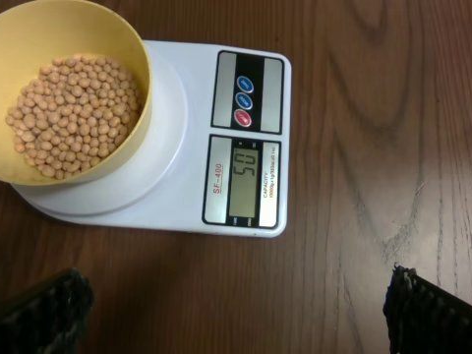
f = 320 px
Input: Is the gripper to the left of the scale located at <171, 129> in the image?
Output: no
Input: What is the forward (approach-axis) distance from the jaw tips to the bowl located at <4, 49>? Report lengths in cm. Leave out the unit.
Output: 14.9
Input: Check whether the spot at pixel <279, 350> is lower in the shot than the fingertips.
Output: yes
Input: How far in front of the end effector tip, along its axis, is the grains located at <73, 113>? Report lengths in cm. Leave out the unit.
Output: 14.3
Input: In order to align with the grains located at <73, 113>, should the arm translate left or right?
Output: left
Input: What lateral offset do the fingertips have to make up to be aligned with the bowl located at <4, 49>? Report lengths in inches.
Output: left: 6.0
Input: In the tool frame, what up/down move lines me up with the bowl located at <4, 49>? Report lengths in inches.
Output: up: 2.2
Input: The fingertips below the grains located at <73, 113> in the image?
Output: yes
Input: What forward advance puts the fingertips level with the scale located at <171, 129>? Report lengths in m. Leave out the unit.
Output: 0.152
